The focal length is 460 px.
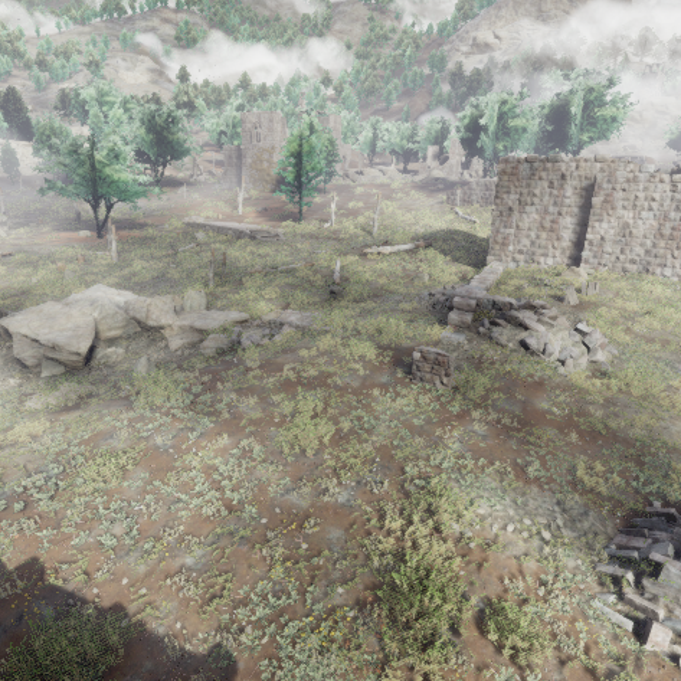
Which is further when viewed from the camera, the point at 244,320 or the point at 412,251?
the point at 412,251

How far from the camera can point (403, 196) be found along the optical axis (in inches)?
2185

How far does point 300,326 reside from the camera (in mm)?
19629

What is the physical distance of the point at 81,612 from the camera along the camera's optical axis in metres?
8.61

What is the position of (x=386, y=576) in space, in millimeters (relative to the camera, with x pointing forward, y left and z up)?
(9182, -870, -4479)

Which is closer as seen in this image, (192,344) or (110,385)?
(110,385)

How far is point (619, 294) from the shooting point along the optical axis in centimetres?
2176

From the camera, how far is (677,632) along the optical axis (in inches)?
331

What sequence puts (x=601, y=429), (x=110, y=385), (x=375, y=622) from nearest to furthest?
(x=375, y=622), (x=601, y=429), (x=110, y=385)

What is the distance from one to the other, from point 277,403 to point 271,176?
5997 centimetres

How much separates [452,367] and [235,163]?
66.6m

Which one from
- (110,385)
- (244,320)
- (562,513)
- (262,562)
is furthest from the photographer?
(244,320)

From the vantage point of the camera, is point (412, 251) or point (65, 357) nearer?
point (65, 357)

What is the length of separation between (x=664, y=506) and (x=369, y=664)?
26.5ft

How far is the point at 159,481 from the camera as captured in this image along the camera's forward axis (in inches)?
441

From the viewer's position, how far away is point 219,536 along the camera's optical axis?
10.1 meters

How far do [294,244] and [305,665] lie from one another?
35107 millimetres

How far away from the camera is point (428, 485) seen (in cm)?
1120

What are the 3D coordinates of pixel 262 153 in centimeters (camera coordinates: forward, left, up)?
(6677, 1167, 2807)

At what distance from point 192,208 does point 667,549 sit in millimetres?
60737

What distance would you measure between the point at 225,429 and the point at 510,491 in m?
7.53

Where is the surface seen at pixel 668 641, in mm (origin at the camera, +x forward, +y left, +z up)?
(8343, -5614, -5115)

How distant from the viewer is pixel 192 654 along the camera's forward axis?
26.3 feet
